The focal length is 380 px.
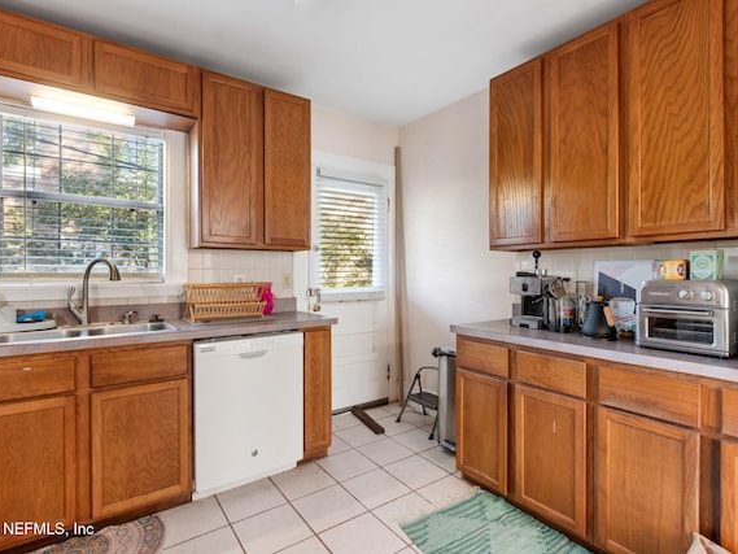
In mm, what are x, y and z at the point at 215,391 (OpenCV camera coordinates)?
(-846, 629, 2104)

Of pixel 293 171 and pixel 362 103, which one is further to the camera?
pixel 362 103

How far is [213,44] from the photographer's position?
232cm

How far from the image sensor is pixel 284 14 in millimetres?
2068

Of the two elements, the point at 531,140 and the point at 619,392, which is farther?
the point at 531,140

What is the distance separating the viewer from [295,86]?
9.48 feet

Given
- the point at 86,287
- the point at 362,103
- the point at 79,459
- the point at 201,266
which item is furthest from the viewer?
the point at 362,103

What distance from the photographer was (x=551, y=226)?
7.18 ft

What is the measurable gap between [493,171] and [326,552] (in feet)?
7.59

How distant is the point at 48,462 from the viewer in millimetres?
1718

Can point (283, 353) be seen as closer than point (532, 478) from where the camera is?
No

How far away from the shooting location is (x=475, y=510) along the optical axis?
204 cm

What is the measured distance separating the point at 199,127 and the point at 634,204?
2.46 m

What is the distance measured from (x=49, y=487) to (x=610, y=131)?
3.14m

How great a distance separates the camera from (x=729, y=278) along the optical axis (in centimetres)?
182

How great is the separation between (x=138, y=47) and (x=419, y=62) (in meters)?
1.77

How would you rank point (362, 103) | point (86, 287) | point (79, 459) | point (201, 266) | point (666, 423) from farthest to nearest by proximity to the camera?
point (362, 103), point (201, 266), point (86, 287), point (79, 459), point (666, 423)

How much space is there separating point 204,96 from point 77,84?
64cm

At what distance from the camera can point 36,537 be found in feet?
5.56

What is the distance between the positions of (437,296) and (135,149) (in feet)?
8.22

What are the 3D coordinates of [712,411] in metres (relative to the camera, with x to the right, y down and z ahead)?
(1.24, 0.49, 1.40)

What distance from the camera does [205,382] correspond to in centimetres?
208

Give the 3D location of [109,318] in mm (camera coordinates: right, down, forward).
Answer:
(-1576, 251, 2307)
